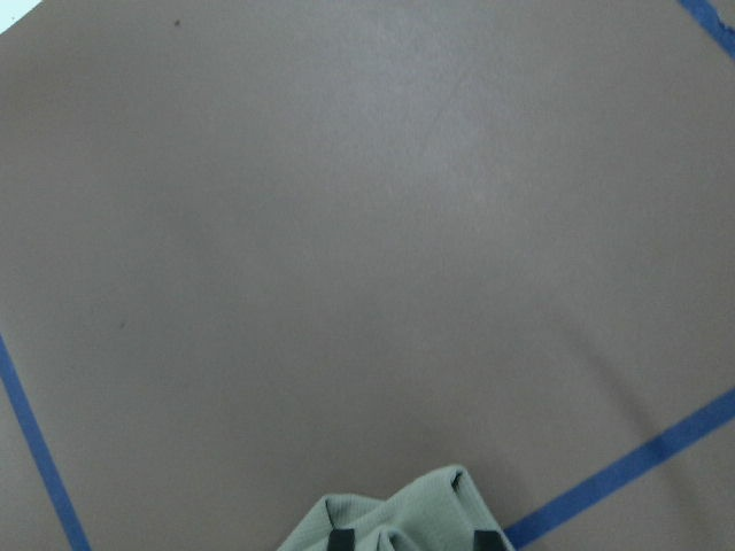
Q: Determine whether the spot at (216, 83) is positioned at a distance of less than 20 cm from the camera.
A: No.
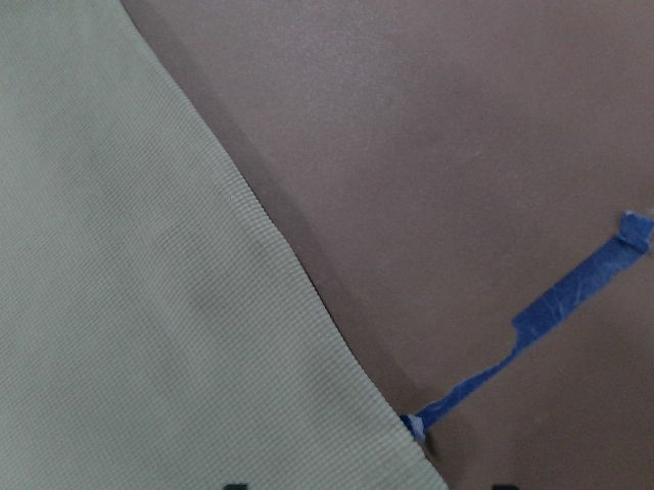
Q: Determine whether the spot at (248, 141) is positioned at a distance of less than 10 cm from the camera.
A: No.
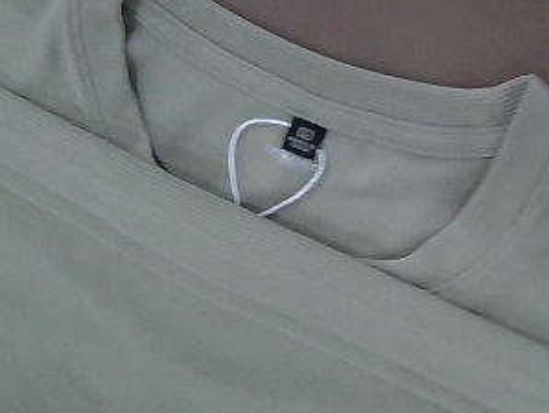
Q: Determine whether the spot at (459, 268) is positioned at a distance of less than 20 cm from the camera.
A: No.
